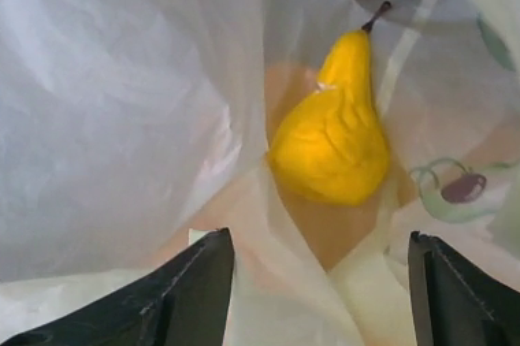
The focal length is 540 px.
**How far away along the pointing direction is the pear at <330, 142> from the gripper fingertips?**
4.1 inches

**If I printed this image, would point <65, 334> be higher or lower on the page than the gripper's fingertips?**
lower

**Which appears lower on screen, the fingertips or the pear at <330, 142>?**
the fingertips

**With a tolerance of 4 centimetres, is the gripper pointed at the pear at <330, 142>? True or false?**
false

